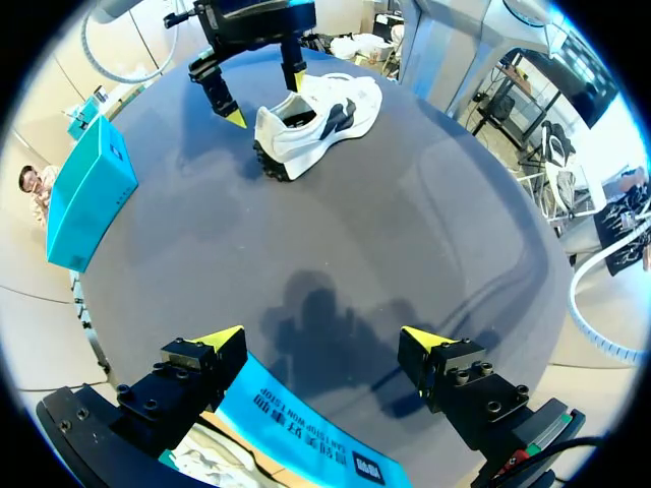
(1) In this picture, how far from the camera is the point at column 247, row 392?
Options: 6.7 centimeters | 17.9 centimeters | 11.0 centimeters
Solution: 17.9 centimeters
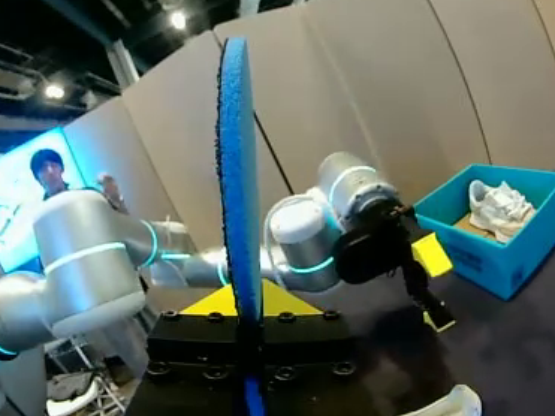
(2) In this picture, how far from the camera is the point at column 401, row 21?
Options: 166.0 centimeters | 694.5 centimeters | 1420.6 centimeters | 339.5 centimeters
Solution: 166.0 centimeters
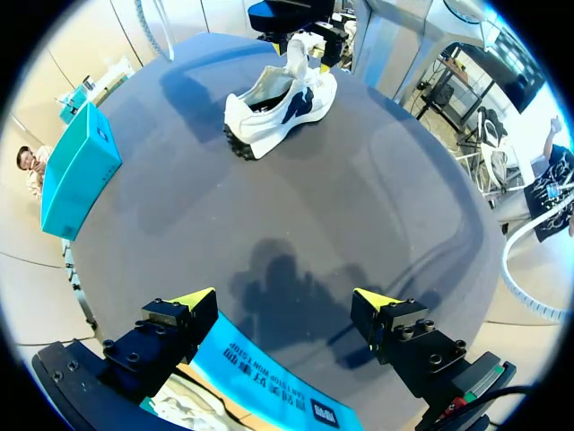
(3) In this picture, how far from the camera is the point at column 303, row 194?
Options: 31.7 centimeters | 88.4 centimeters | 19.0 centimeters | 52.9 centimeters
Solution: 31.7 centimeters
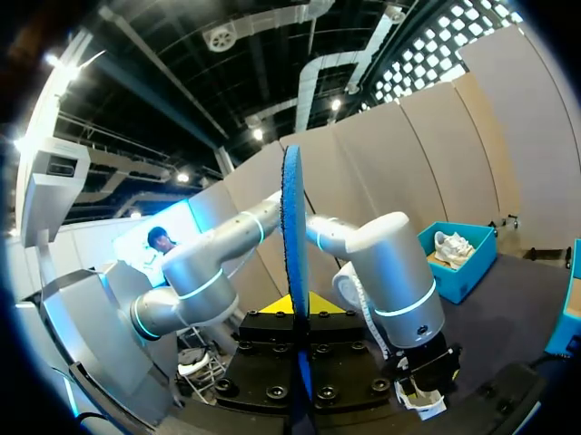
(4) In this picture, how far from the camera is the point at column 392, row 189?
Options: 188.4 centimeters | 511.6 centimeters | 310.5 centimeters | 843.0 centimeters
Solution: 188.4 centimeters
